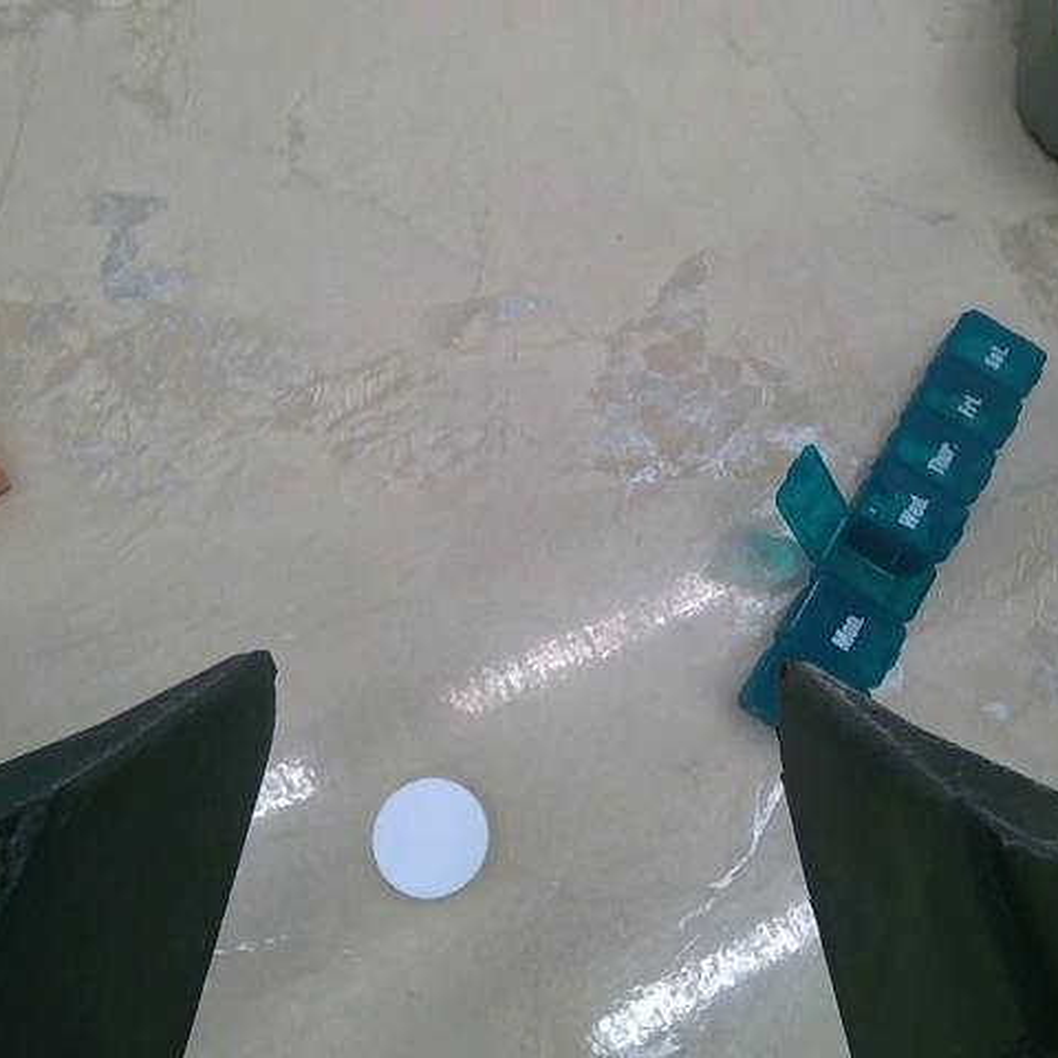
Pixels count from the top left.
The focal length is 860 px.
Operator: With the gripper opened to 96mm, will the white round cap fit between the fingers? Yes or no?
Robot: Yes.
